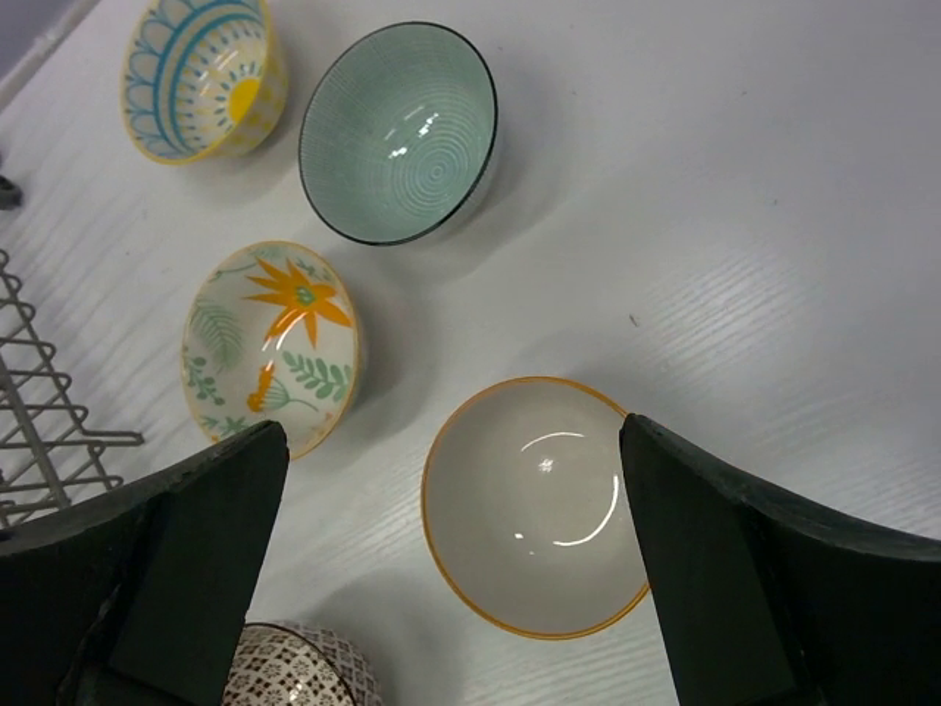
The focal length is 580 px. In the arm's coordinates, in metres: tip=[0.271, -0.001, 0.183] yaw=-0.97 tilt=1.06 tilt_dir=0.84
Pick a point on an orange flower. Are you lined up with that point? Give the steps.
Orange flower: pixel (302, 297)
Going straight down, the gripper lands at: (591, 434)
Gap right in the picture: about -0.166 m
Gap up in the picture: about 0.083 m
Picture right, in the arm's axes = (cos(yaw), sin(yaw)) = (cos(-0.97), sin(-0.97)) = (0.565, -0.825)
Picture up, in the arm's axes = (-sin(yaw), cos(yaw)) = (0.825, 0.565)
Move = gap right * picture right + gap up * picture up = -0.166 * (0.565, -0.825) + 0.083 * (0.825, 0.565) = (-0.025, 0.184) m
New position = tip + move = (0.271, -0.001) + (-0.025, 0.184) = (0.246, 0.183) m
Distance to move = sqrt((-0.025)^2 + 0.184^2) = 0.186 m
Lined up (within 0.02 m)? 0.186 >= 0.02, so no
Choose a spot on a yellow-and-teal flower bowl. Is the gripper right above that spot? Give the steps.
Yellow-and-teal flower bowl: pixel (203, 80)
Going straight down, the gripper lands at: (591, 434)
Gap right in the picture: about -0.248 m
Gap up in the picture: about 0.244 m
Picture right, in the arm's axes = (cos(yaw), sin(yaw)) = (cos(-0.97), sin(-0.97)) = (0.565, -0.825)
Picture up, in the arm's axes = (-sin(yaw), cos(yaw)) = (0.825, 0.565)
Move = gap right * picture right + gap up * picture up = -0.248 * (0.565, -0.825) + 0.244 * (0.825, 0.565) = (0.061, 0.342) m
New position = tip + move = (0.271, -0.001) + (0.061, 0.342) = (0.332, 0.341) m
Distance to move = sqrt(0.061^2 + 0.342^2) = 0.347 m
Lined up (within 0.02 m)? 0.347 >= 0.02, so no
